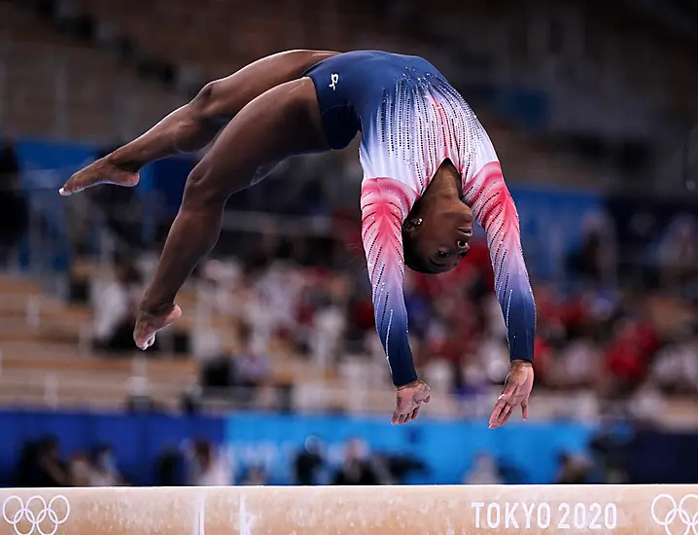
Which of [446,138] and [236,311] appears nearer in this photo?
[446,138]

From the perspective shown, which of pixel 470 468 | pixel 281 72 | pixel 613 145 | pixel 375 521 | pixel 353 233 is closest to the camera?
pixel 375 521

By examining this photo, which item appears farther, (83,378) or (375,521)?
(83,378)

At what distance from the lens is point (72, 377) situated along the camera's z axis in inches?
781

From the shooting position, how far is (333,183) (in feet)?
85.5

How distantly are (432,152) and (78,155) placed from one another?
14.9 meters

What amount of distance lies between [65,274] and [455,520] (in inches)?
536

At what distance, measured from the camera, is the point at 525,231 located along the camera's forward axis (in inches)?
1049

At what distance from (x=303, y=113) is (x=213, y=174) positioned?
1.98ft

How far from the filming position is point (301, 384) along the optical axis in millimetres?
21484

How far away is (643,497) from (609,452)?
1228 cm

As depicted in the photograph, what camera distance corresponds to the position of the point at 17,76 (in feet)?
77.1

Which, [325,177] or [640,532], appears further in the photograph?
[325,177]

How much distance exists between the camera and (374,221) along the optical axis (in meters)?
8.14

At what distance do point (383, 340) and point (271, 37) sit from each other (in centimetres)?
2157

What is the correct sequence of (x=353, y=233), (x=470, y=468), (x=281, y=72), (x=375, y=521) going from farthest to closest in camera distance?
1. (x=353, y=233)
2. (x=470, y=468)
3. (x=281, y=72)
4. (x=375, y=521)

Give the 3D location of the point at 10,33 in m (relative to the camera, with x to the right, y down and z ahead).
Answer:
(-3.87, -2.67, 26.17)

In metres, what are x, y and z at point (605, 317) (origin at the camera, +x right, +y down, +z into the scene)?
(2.79, 0.55, 24.97)

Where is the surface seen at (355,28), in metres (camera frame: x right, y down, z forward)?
(0.09, -3.24, 31.14)

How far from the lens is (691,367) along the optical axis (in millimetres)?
24656

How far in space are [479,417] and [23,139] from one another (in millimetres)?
5656

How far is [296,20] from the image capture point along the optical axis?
30234 millimetres

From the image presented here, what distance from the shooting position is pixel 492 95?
3141 centimetres
